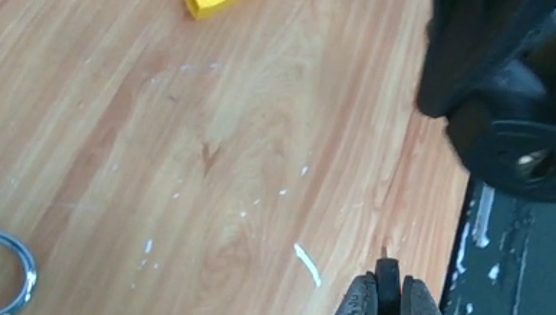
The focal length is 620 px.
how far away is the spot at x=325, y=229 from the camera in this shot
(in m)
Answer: The spot at x=325, y=229 sits about 0.454 m away.
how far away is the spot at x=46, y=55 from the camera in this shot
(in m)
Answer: The spot at x=46, y=55 sits about 0.431 m away.
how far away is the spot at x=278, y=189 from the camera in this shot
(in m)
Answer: The spot at x=278, y=189 sits about 0.452 m away.
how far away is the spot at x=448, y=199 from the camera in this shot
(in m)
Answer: The spot at x=448, y=199 sits about 0.507 m away.
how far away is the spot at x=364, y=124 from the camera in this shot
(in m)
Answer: The spot at x=364, y=124 sits about 0.504 m away.
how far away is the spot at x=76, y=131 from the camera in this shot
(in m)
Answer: The spot at x=76, y=131 sits about 0.418 m away.
